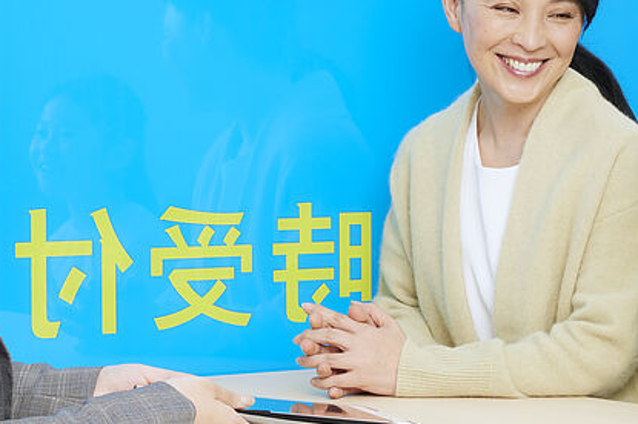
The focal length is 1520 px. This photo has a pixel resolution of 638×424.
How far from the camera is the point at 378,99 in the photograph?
2.86m

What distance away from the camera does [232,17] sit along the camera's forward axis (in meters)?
2.70

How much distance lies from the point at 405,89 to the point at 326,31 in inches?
8.0

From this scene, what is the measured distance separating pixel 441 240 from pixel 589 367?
0.36 meters

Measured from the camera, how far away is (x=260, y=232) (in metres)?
2.73

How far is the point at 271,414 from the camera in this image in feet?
5.52

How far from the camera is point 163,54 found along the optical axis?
2.63 metres

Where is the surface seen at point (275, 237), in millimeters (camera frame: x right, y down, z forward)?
(-78, 46, 2747)

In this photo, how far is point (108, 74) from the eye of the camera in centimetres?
258

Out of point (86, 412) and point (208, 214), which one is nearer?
point (86, 412)

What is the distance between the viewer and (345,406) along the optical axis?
182cm

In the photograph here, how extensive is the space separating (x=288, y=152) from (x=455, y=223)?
0.57 m

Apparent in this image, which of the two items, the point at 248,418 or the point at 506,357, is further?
the point at 506,357

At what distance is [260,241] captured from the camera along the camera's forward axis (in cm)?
273

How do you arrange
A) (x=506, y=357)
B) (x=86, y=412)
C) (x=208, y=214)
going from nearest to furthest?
(x=86, y=412) → (x=506, y=357) → (x=208, y=214)

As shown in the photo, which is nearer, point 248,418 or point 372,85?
point 248,418

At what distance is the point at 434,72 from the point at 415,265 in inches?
27.2

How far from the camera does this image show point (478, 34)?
2342mm

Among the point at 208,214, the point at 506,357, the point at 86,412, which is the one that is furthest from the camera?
the point at 208,214

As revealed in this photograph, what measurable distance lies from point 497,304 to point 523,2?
19.0 inches

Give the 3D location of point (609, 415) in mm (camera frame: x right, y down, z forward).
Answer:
(348, 244, 1816)

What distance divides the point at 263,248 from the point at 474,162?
546 millimetres

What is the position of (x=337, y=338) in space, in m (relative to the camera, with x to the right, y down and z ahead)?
(0.02, 0.17, 2.02)
